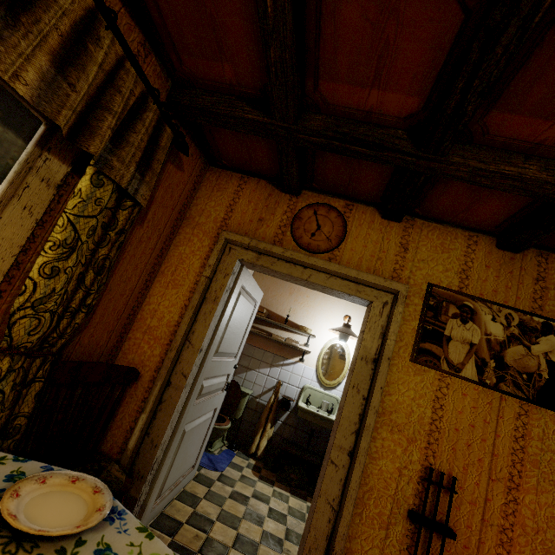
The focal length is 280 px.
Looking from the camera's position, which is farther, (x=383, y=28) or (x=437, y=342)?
(x=437, y=342)

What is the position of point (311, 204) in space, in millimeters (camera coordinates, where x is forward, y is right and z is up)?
(2330, 288, 615)

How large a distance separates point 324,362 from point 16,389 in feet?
12.5

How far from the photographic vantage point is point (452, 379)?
187 centimetres

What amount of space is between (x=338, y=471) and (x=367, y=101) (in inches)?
86.7

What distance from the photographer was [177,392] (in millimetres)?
2014

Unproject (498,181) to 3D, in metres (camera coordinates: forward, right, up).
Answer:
(1.51, 1.20, 0.52)

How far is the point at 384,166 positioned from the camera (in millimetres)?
1862

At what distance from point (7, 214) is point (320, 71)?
5.21 ft

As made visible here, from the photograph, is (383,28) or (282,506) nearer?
(383,28)

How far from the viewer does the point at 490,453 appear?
1735 mm

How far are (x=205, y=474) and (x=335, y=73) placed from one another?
12.5 ft

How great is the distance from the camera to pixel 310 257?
216 centimetres

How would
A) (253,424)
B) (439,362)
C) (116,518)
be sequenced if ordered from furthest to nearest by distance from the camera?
(253,424)
(439,362)
(116,518)

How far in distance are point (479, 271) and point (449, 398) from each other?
0.94 metres

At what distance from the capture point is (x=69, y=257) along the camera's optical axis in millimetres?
1315

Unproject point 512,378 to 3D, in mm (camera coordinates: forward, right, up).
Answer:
(1834, 1550, -668)

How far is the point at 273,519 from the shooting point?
2756mm

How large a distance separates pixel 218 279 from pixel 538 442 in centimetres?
239

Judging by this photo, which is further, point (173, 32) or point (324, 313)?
point (324, 313)

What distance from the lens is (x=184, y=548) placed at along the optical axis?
203 centimetres

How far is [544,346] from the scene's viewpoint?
187 centimetres

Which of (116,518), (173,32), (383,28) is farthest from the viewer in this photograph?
(173,32)
